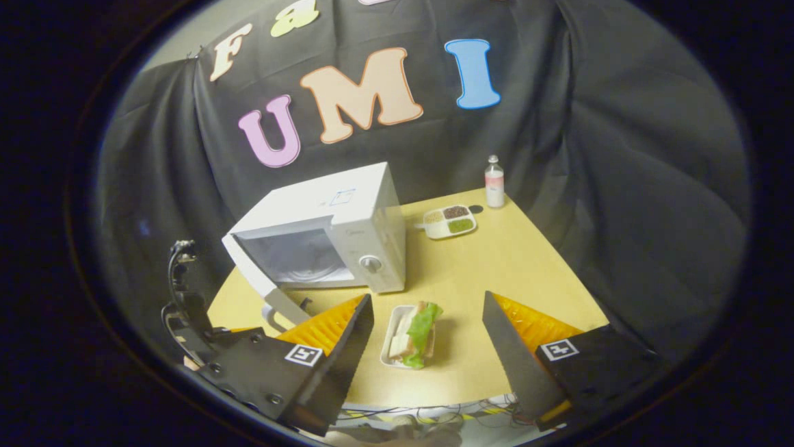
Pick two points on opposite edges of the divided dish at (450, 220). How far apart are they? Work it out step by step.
Actual size: about 16.5 cm
Edges: (421, 228), (474, 216)
Apparent size = sqrt((474 - 421)^2 + (228 - 216)^2) = 54 px
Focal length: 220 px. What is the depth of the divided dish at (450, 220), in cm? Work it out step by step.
Depth = focal length * actual size / apparent size = 220 * 16.5 / 54 = 67.2 cm
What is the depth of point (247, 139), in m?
0.65
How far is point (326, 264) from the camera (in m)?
0.54
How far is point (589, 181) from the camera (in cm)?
70.4
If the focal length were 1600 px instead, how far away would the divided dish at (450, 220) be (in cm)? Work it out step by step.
Depth = focal length * actual size / apparent size = 1600 * 16.5 / 54 = 488.9 cm
